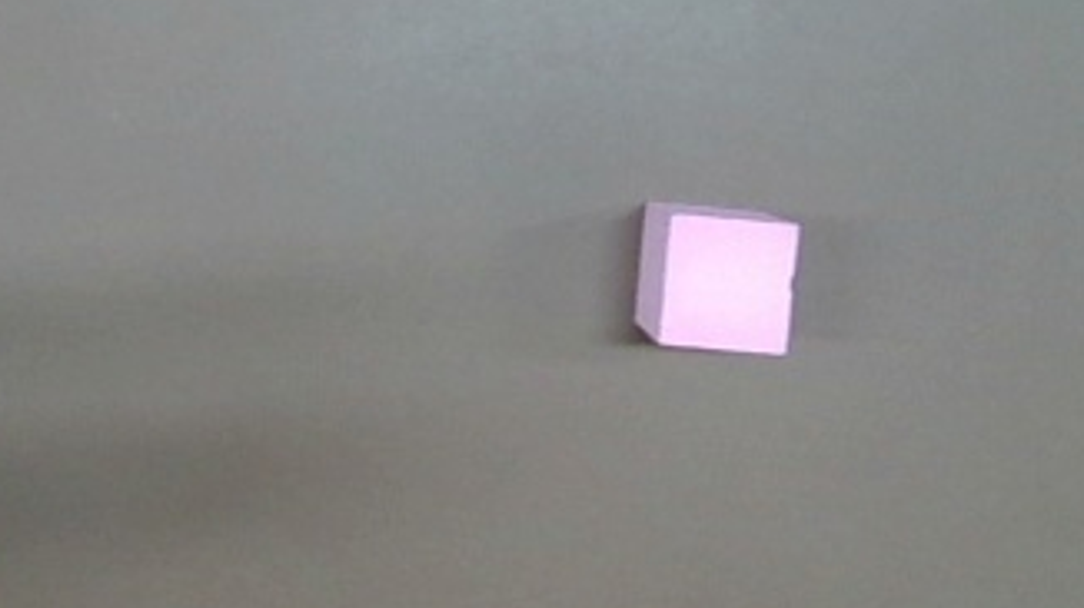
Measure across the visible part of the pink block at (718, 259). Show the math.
True size: about 6.5 cm
Edges: (710, 350), (723, 211)
Apparent size = sqrt((723 - 710)^2 + (350 - 211)^2) = 140 px
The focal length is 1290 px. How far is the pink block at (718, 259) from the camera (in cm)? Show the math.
Distance = focal length * true size / apparent size = 1290 * 6.5 / 140 = 59.9 cm
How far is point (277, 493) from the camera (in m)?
0.665
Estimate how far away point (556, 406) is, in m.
0.661
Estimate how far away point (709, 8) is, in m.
0.642
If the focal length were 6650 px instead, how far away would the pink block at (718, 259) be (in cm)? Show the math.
Distance = focal length * true size / apparent size = 6650 * 6.5 / 140 = 308.8 cm
